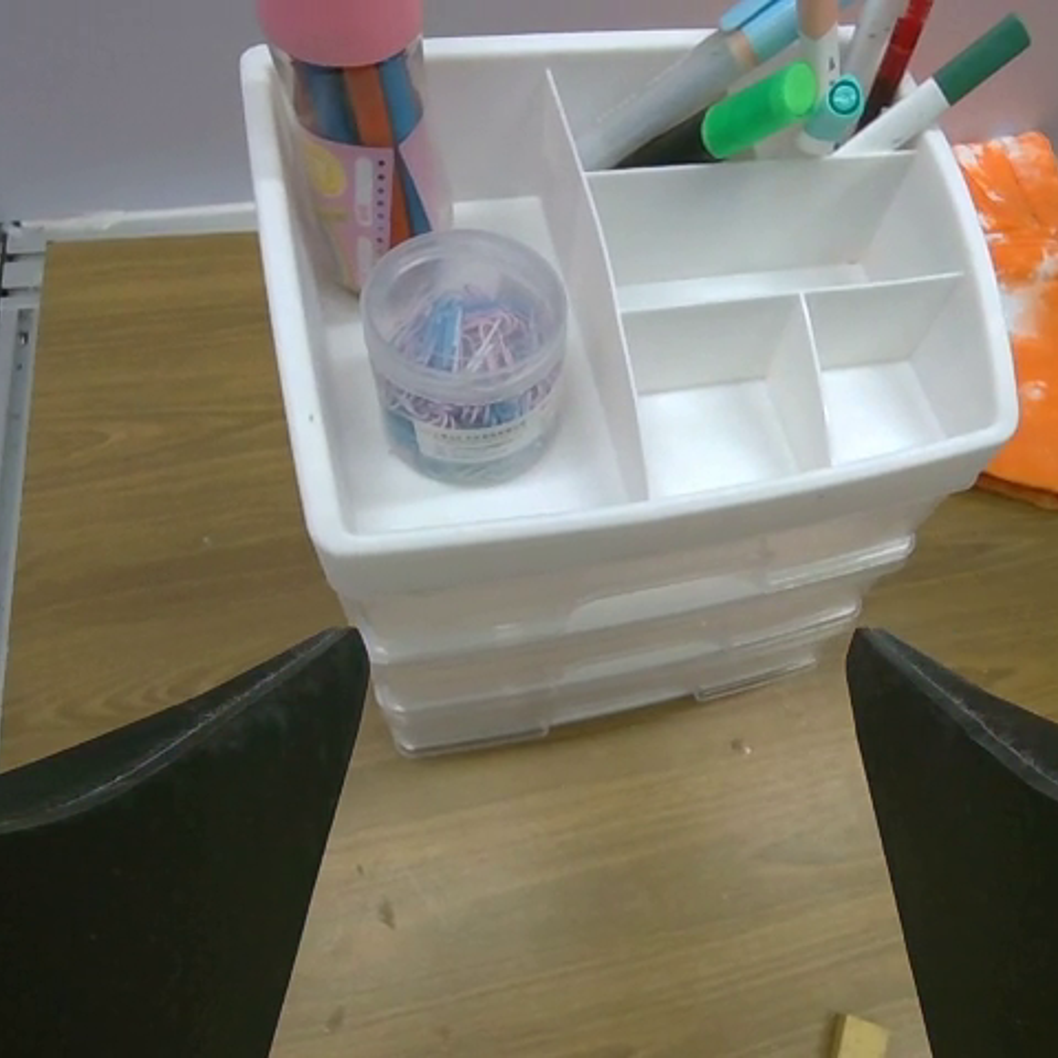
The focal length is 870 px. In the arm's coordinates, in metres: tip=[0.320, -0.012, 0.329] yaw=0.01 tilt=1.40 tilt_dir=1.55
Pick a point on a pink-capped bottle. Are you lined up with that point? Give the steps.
Pink-capped bottle: pixel (349, 56)
Where the gripper would land, going straight down: (538, 895)
Error right in the image ~ -0.070 m
Error up in the image ~ 0.166 m
Image right, in the arm's axes = (cos(yaw), sin(yaw)) = (cos(0.01), sin(0.01)) = (1.000, 0.010)
Image up, in the arm's axes = (-sin(yaw), cos(yaw)) = (-0.010, 1.000)
Move = error right * image right + error up * image up = -0.070 * (1.000, 0.010) + 0.166 * (-0.010, 1.000) = (-0.072, 0.165) m
Target = tip + move = (0.320, -0.012) + (-0.072, 0.165) = (0.248, 0.153) m
Distance to move = sqrt((-0.072)**2 + 0.165**2) = 0.180 m
Lined up (within 0.02 m)? 0.180 >= 0.02, so no
